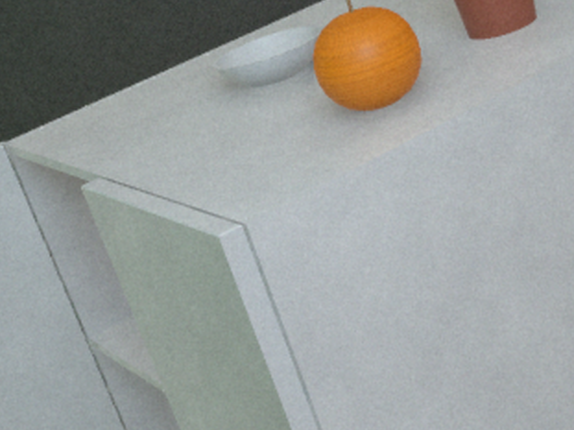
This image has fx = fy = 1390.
Tell me which of the spot at (462, 35) and the spot at (63, 347) is more distant from the lens. Format: JSON
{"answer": "spot at (63, 347)"}
Estimate depth: the spot at (475, 299). In centimeters, please. Format: JSON
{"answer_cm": 78}
From where this photo was taken, how far away is the bowl @ (266, 48)? In centimeters, please. Format: JSON
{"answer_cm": 101}
Which is nearer to the camera, would you say: the spot at (0, 395) or the spot at (429, 189)? Format: JSON
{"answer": "spot at (429, 189)"}
How far does the camera sit from the spot at (87, 113)? In centimeters, please. Format: JSON
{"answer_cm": 108}
How far off is the spot at (438, 50) from whoever took this picture? In centimeters, please. Format: JSON
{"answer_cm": 90}
Report the point-to-point distance between the bowl @ (266, 48) and the spot at (429, 189). In centimeters, please. Format: JSON
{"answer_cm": 29}
